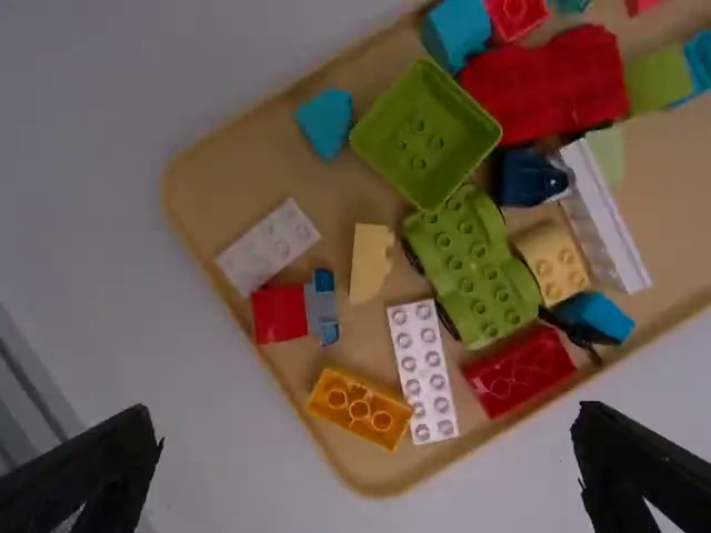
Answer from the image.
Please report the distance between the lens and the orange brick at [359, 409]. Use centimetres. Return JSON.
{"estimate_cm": 27.6}
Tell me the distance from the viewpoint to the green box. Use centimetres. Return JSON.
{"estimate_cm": 26.0}
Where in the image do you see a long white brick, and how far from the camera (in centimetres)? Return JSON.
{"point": [422, 372], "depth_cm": 28.6}
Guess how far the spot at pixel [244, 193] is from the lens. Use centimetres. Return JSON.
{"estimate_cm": 28.2}
